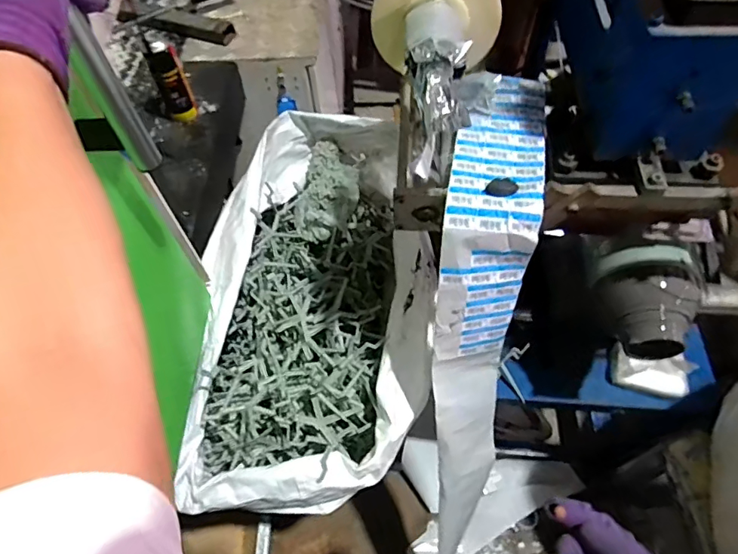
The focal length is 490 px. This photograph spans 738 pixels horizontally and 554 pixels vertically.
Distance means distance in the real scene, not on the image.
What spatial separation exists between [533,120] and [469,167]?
12.0cm

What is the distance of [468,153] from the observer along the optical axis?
609 millimetres

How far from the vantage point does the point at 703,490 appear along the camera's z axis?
859 millimetres

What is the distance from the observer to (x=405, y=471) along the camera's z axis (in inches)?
52.85

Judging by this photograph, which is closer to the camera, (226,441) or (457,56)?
(457,56)

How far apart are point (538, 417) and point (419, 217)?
1126mm

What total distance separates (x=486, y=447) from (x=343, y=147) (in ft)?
2.31

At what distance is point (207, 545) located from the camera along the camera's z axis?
3.832 feet

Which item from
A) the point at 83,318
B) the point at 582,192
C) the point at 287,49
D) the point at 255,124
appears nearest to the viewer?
the point at 83,318

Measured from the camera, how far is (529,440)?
4.970 ft

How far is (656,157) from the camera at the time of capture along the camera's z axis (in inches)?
22.37

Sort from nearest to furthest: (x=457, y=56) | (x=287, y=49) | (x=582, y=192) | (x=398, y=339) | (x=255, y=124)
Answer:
(x=457, y=56) < (x=582, y=192) < (x=398, y=339) < (x=287, y=49) < (x=255, y=124)

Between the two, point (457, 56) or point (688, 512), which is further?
point (688, 512)

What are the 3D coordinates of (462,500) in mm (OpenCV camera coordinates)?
(161, 386, 842)

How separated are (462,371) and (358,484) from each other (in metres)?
0.25

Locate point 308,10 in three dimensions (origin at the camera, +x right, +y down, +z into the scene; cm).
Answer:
(-17.2, -75.3, 137.8)

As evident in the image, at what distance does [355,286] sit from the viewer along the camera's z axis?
93.3cm

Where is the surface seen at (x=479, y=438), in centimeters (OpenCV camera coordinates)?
(18.1, 26.4, 79.8)

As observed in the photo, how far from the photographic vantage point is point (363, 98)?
7.733 ft

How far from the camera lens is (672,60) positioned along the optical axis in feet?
1.65

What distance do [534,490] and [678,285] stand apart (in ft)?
2.71

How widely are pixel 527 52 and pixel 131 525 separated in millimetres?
1025

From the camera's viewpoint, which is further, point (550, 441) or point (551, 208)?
point (550, 441)
